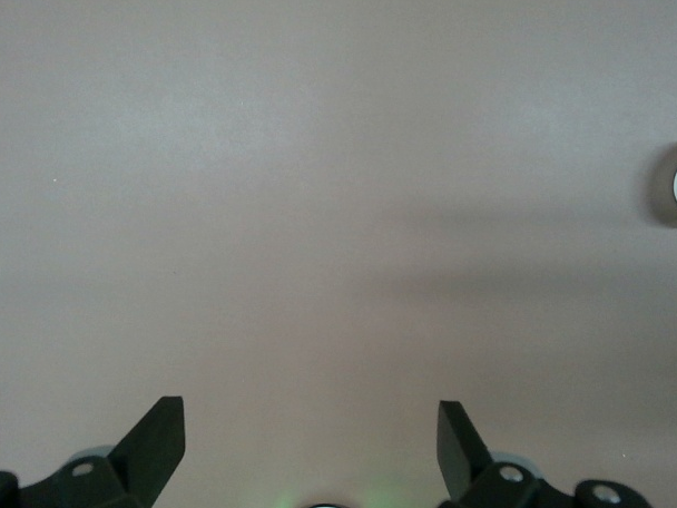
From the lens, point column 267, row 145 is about 23.3 inches away.
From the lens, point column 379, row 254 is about 24.4 inches away.
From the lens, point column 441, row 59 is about 22.4 inches away.
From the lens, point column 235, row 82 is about 22.7 inches away.
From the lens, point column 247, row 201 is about 23.8 inches away.
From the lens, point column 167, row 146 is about 23.3 inches away.
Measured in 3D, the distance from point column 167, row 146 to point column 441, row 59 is 15.2 inches.
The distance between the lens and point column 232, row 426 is 26.4 inches.
